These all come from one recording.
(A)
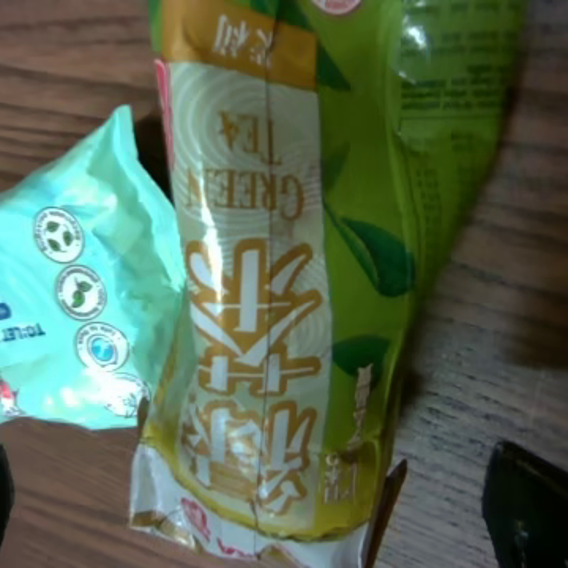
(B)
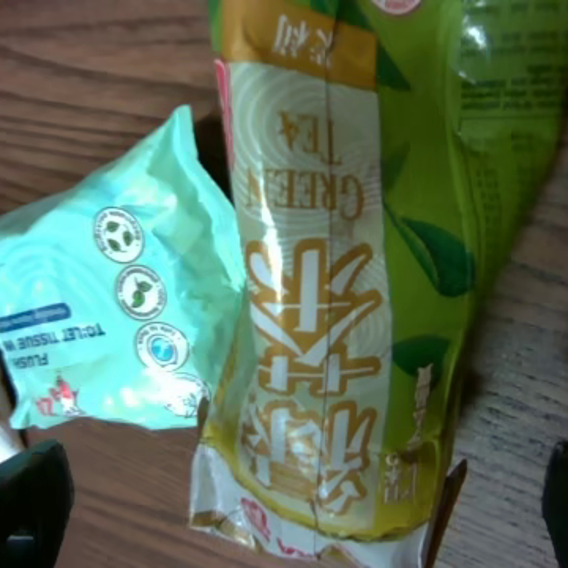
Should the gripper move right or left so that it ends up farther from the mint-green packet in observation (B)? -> Right.
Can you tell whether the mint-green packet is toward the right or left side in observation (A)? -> Left.
